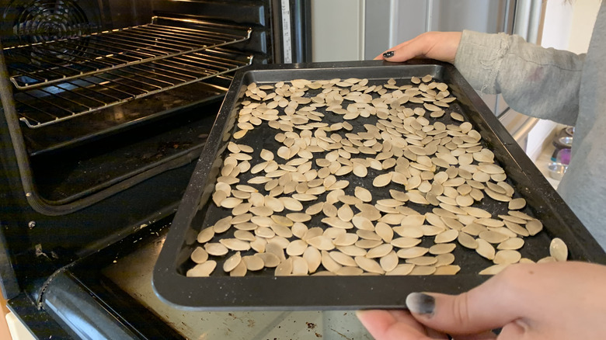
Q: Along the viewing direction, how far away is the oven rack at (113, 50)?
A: 44.4 inches.
